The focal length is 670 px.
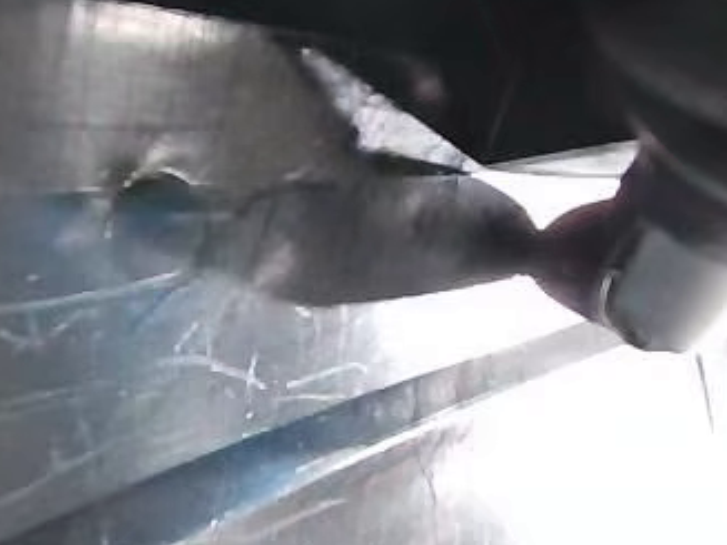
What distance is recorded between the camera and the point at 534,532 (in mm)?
115

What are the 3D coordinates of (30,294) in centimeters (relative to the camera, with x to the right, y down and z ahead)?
(-3.1, 0.2, 6.3)

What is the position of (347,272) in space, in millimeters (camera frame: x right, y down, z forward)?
(-2, 0, 89)

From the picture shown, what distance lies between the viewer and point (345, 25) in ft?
0.253

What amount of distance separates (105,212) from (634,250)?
0.063 meters

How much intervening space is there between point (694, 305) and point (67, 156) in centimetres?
7.1

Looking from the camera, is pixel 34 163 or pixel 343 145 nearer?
pixel 34 163

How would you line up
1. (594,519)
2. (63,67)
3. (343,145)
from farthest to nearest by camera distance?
(594,519) → (343,145) → (63,67)

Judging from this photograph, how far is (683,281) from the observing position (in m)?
0.079

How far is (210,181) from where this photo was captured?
2.91 inches

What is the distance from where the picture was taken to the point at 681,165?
0.068m

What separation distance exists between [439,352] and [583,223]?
29 mm

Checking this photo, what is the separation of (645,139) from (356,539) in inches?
2.51

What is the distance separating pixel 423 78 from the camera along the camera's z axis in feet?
0.286

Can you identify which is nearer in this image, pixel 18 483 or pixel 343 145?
pixel 18 483

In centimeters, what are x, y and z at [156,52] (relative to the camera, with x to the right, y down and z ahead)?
(-2.1, -2.2, 6.7)

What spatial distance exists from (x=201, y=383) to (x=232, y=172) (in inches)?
0.96

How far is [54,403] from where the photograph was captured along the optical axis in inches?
2.56

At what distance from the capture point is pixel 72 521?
0.067 m

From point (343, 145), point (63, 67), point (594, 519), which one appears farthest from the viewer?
point (594, 519)

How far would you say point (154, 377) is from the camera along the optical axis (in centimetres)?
7.2

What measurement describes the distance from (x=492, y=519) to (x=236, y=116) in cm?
7.5
